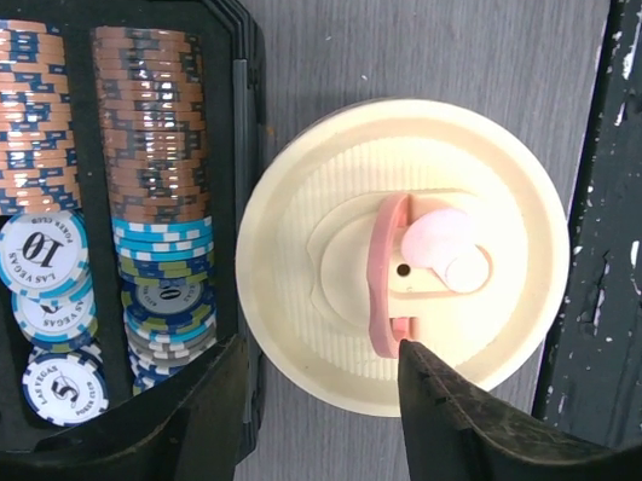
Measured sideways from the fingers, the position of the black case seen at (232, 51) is 0.033 meters to the left.
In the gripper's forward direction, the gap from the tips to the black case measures 0.107 meters.
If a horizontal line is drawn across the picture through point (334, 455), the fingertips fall above it.
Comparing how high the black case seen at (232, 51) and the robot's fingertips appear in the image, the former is higher.
